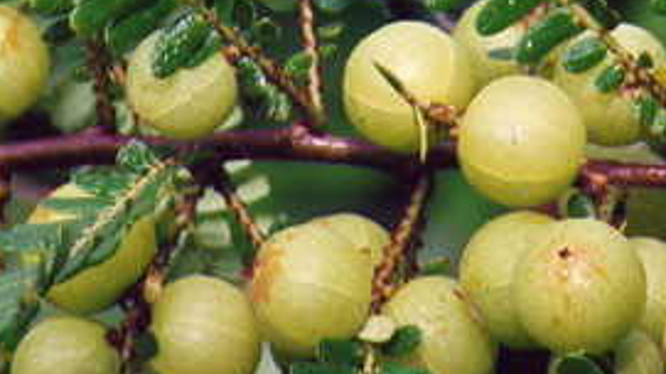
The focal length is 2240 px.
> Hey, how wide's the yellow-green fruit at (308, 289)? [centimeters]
Best guess: 2.4 centimeters.
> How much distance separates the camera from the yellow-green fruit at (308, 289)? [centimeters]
Close to 38.5 centimeters.
